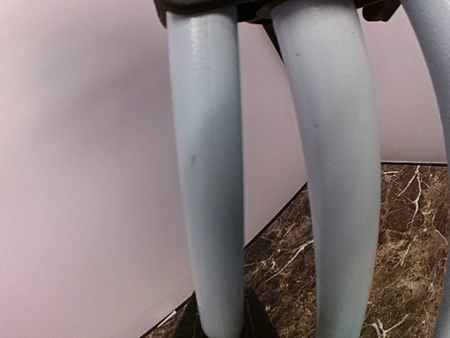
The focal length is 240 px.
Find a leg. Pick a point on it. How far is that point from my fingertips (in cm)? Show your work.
Where the fingertips would meet: at (225, 298), depth ≈ 9.2 cm
Leg: at (204, 55), depth ≈ 3.9 cm
Forward = object depth - fingertip depth = 3.9 - 9.2 = -5.3 cm
Right of the fingertips ≈ -0.5 cm
Down from the fingertips ≈ -7.4 cm
Total distance = sqrt(forward^2 + right^2 + down^2) = sqrt((-5.3)^2 + (-0.5)^2 + (-7.4)^2) = 9.1 cm
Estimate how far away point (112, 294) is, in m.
0.44
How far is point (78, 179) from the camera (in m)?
0.41
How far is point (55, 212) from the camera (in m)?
0.39
